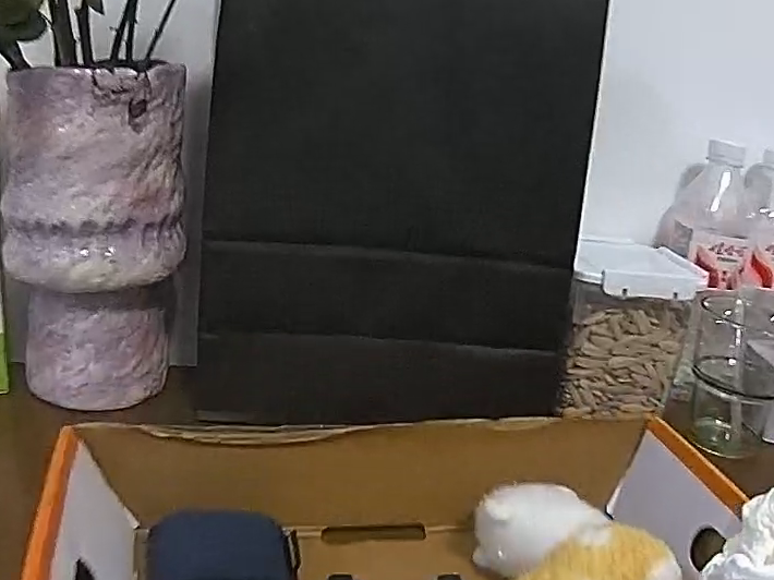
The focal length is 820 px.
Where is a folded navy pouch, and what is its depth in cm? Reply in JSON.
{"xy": [219, 571], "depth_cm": 35.9}
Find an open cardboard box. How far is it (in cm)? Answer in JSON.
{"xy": [44, 539], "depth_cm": 30.1}
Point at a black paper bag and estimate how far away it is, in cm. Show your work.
Position in the image: (404, 190)
Edge pixels: (204, 174), (580, 218)
Size in the image = √((580 - 204)² + (218 - 174)²) = 379 px
Real size ≈ 25.1 cm
Depth = focal length × real size / size in the image = 820 × 25.1 / 379 = 54.3 cm
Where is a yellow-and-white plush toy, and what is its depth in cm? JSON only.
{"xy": [579, 571], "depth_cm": 34.6}
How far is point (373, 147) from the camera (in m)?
0.51
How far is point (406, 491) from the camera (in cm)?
44.7
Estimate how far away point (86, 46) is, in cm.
44.5
